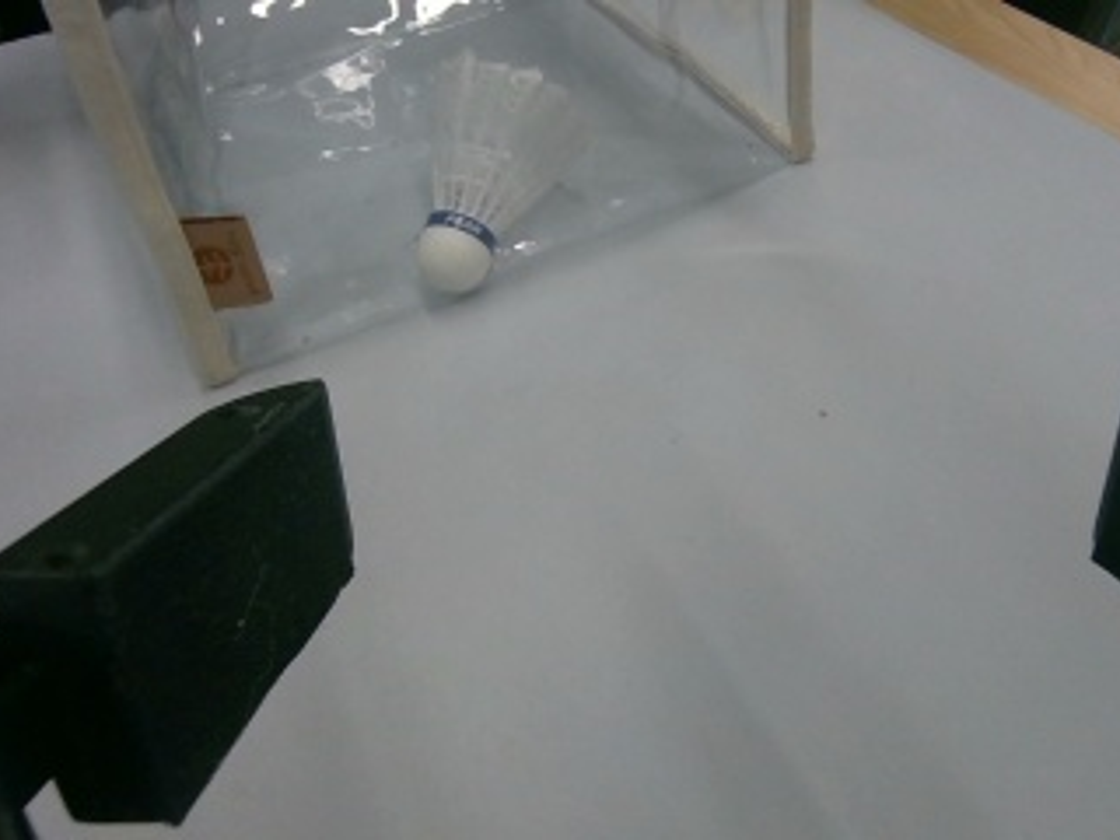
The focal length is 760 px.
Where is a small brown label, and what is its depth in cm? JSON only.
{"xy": [222, 243], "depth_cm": 22.6}
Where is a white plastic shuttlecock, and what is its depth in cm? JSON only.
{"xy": [512, 134], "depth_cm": 28.0}
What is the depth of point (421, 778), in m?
0.180
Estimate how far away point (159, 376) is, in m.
0.258
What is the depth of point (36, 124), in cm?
35.4
